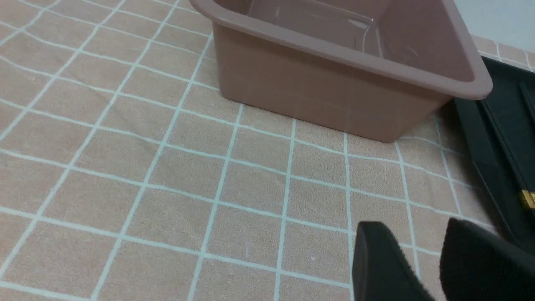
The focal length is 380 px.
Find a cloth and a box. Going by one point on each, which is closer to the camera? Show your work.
Cloth: pixel (167, 175), depth ≈ 25.6 cm
Box: pixel (325, 92), depth ≈ 29.1 cm
Depths: 25.6 < 29.1
Closer to the camera: cloth
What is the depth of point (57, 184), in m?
0.23
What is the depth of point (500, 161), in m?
0.35
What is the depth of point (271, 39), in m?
0.24
